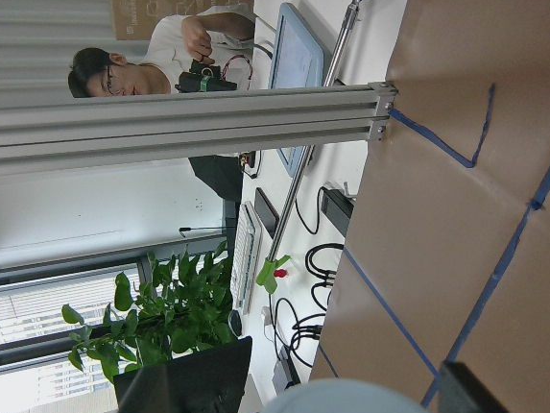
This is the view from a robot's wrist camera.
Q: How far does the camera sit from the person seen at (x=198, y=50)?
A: 127.9 cm.
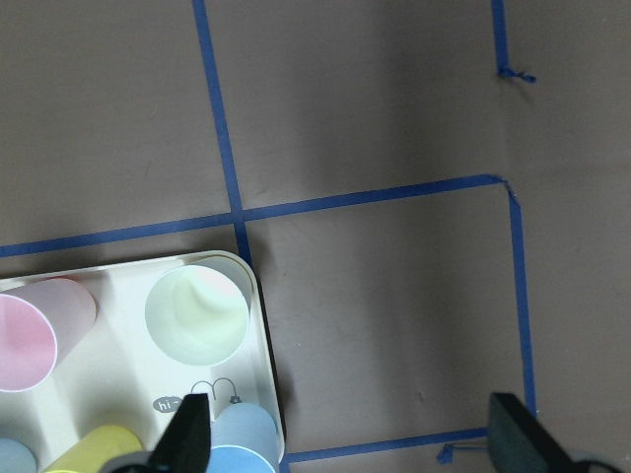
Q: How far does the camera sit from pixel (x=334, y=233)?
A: 40.1 cm.
